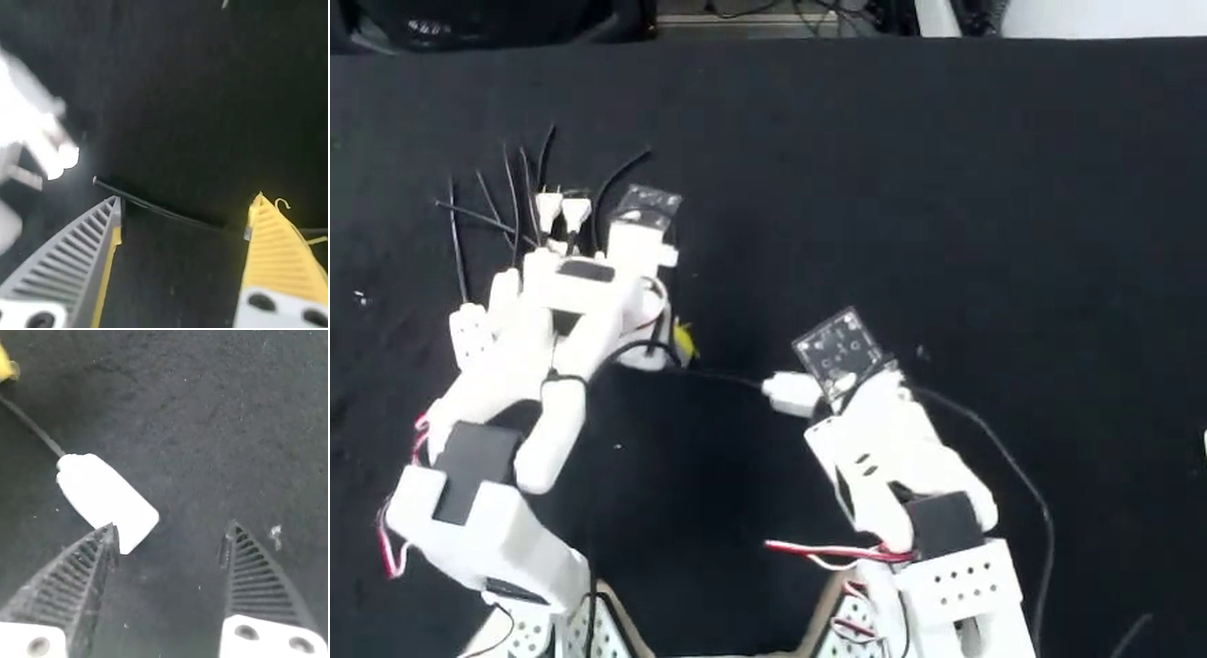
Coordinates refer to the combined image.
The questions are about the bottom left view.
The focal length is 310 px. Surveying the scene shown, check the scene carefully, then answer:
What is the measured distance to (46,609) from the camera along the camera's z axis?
0.275 feet

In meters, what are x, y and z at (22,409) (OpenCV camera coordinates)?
(-0.080, -0.048, 0.170)

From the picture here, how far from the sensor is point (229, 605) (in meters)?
0.09

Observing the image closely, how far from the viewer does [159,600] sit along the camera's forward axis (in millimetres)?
170

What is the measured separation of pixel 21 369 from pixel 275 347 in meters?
0.17

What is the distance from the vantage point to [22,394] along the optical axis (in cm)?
17.1

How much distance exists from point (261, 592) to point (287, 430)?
150 millimetres

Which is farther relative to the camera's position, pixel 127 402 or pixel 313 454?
pixel 313 454

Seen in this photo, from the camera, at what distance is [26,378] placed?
173 mm

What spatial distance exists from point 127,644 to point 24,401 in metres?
0.14

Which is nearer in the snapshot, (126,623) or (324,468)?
(126,623)

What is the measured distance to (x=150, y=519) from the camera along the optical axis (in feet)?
0.55

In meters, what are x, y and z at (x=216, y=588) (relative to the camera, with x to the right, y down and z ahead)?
(0.029, 0.054, 0.179)

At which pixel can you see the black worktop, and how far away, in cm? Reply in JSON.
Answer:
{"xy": [258, 412], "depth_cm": 21.0}

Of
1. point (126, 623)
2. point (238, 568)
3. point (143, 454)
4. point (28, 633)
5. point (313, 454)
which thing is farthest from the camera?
point (313, 454)

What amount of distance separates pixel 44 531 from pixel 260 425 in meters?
0.15

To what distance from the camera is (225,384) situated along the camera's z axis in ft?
0.68

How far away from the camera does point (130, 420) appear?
0.608ft
